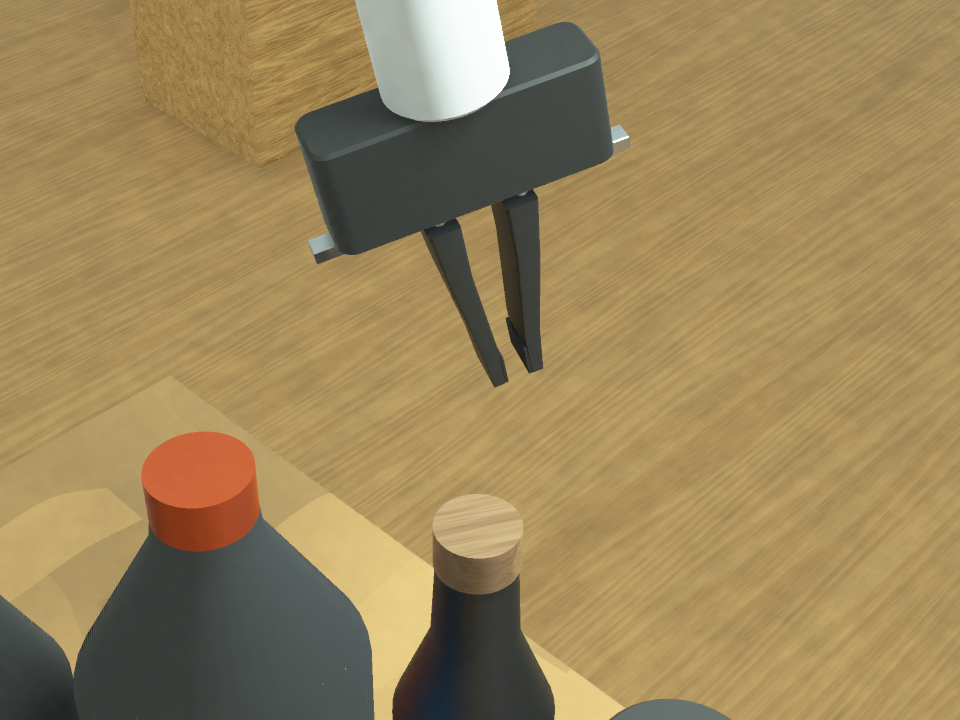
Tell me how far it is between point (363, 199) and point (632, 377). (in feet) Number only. 5.3
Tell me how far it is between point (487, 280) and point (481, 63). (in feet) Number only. 5.9
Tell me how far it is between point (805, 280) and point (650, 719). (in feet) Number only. 6.0
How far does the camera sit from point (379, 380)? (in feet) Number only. 7.0
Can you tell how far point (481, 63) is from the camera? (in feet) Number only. 1.8
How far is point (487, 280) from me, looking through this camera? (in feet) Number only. 7.7
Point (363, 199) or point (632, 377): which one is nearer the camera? point (363, 199)
